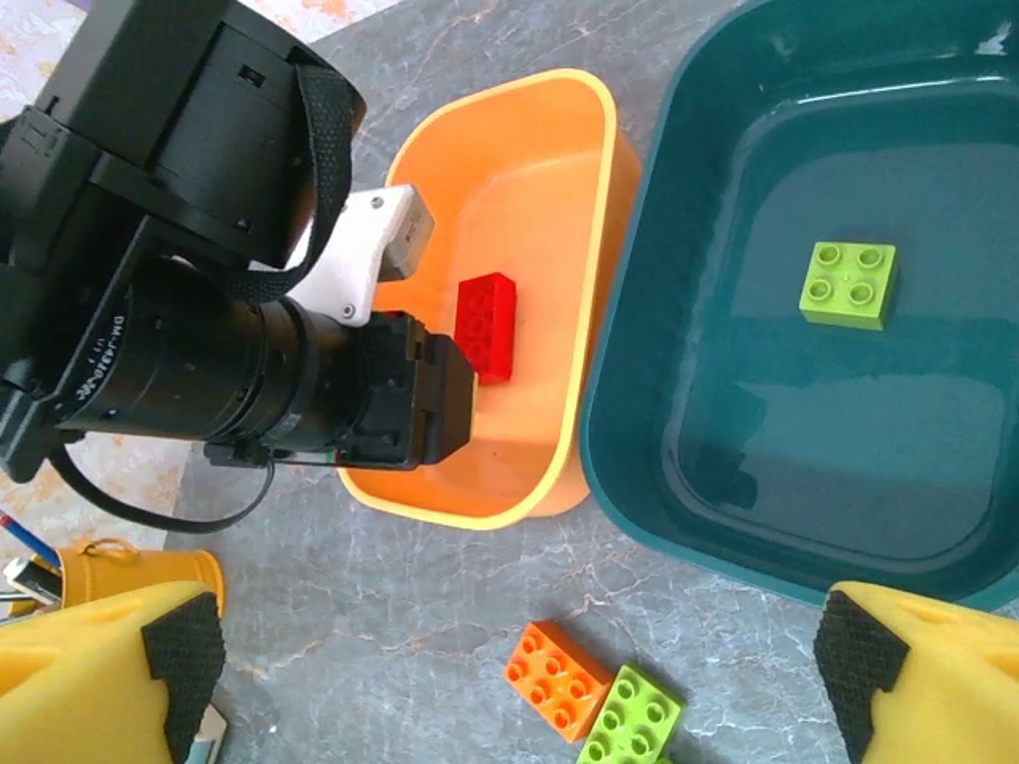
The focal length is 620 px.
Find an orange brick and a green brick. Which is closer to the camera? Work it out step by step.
Orange brick: at (550, 669), depth ≈ 30.0 cm
Green brick: at (851, 277), depth ≈ 26.1 cm
Compare the depths: 26.1 < 30.0
Answer: green brick
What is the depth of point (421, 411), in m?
0.253
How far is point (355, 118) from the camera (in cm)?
18.2
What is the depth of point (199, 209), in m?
0.162
